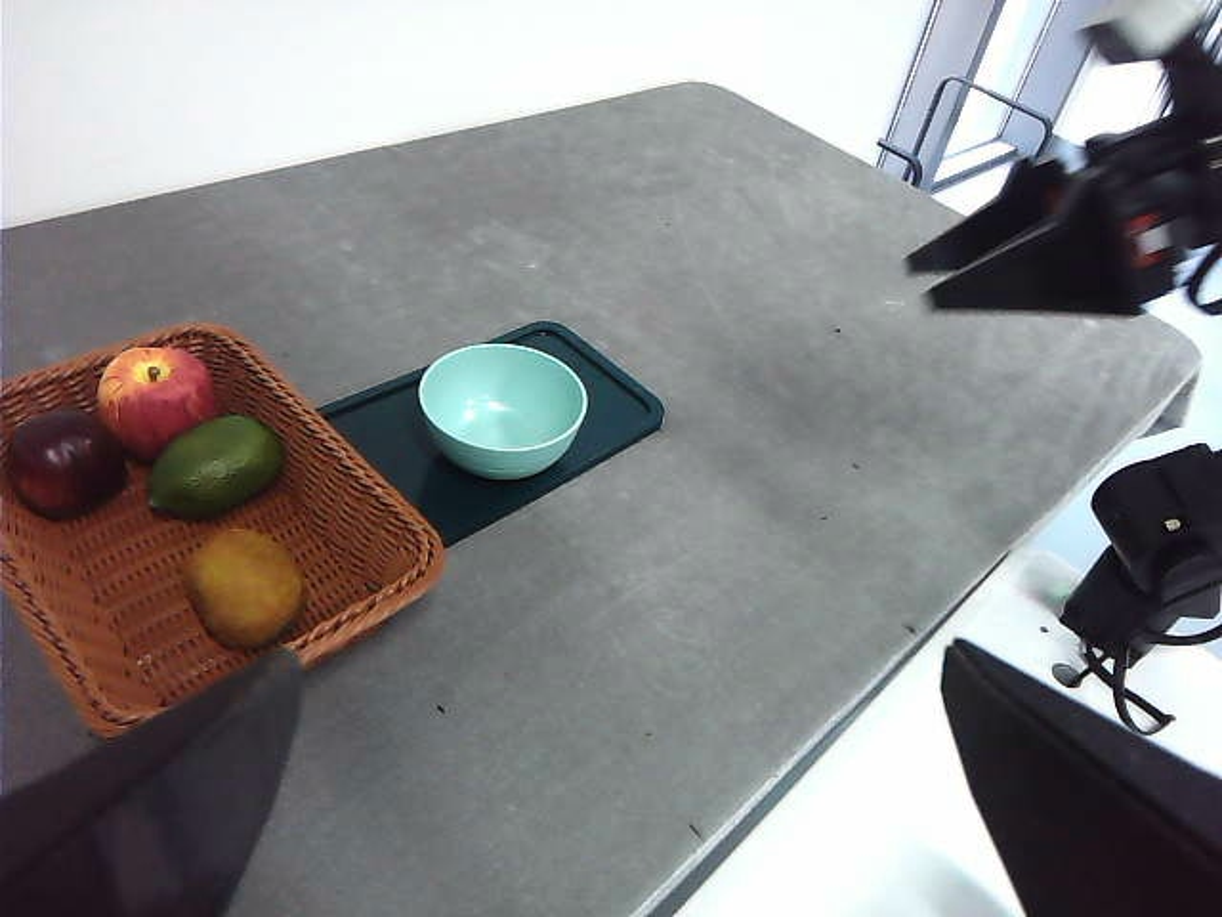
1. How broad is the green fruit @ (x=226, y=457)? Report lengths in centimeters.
5.4 cm
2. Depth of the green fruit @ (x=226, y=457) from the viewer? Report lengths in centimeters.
54.3 cm
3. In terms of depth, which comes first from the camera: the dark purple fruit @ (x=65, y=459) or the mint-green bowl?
the dark purple fruit
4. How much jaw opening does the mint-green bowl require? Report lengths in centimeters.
11.7 cm
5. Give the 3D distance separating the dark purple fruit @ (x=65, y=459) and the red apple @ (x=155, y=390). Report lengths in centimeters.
6.5 cm
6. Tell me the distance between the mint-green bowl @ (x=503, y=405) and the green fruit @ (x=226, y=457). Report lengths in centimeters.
20.9 cm
